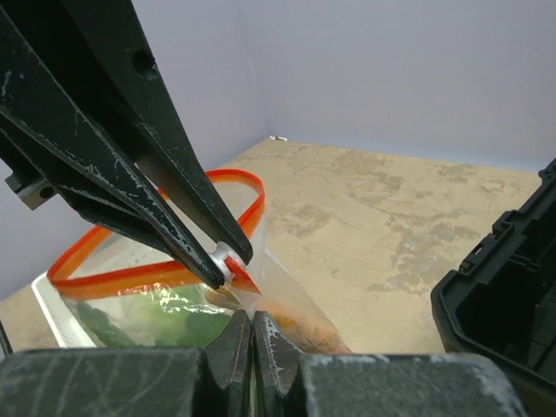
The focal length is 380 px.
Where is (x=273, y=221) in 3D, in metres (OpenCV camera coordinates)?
(-0.010, 0.023, 0.656)

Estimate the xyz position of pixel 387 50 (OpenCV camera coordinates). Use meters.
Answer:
(0.193, -0.281, 0.682)

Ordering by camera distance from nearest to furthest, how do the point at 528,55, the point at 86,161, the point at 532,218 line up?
the point at 86,161 < the point at 532,218 < the point at 528,55

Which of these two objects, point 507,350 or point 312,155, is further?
point 312,155

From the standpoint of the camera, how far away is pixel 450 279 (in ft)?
1.025

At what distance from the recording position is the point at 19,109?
0.105 meters

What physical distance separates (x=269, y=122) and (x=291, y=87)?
14.8 cm

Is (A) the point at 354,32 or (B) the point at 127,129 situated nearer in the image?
(B) the point at 127,129

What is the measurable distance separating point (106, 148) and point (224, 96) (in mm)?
839

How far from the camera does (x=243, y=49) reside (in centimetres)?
92.4

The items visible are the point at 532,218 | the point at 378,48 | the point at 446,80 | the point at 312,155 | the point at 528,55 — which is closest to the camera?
the point at 532,218

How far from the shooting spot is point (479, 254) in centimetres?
33.4

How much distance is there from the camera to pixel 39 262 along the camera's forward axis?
0.705m

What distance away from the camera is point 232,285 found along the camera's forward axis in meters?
0.142

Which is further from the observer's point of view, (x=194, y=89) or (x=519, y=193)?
(x=194, y=89)

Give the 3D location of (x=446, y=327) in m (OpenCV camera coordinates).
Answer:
(0.123, 0.088, 0.280)

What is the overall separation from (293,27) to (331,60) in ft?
0.367

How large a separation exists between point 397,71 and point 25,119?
68.4 cm

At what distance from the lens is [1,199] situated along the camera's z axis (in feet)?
2.096

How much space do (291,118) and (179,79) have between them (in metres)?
0.286

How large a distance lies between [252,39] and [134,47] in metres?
0.853

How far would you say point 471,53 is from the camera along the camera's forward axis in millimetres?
589

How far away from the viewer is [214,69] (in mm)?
880
